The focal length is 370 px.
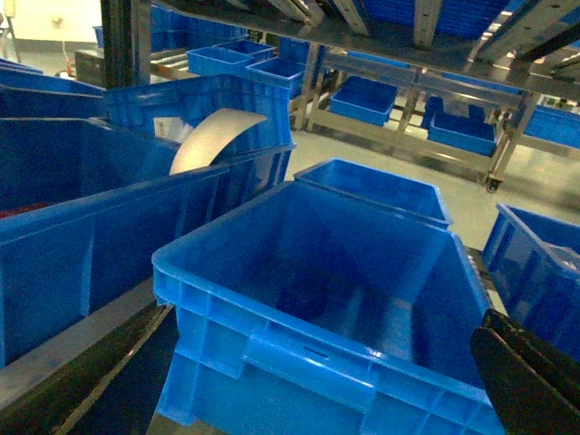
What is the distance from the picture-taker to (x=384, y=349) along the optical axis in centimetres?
55.1

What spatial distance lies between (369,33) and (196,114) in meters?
0.456

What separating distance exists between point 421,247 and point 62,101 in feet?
3.154

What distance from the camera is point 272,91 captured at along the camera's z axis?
93.7cm

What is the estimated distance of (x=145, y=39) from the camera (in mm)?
966

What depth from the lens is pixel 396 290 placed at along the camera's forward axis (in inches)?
26.82

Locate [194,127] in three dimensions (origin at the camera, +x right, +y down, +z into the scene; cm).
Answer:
(-21.4, -20.5, 75.6)

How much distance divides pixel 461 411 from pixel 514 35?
0.611 meters

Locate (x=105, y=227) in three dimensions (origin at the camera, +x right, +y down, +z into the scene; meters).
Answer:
(-0.219, 0.002, 0.414)

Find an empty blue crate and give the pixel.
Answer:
(273, 303)

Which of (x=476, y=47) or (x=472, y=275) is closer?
(x=472, y=275)

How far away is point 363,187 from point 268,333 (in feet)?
2.749

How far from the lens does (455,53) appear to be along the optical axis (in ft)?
2.772

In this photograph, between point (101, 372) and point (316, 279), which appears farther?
point (316, 279)

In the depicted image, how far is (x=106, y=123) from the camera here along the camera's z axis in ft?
2.526

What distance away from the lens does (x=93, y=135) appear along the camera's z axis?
75.0 cm

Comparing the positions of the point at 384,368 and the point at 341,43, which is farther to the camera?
the point at 341,43

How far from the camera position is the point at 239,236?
0.489 metres
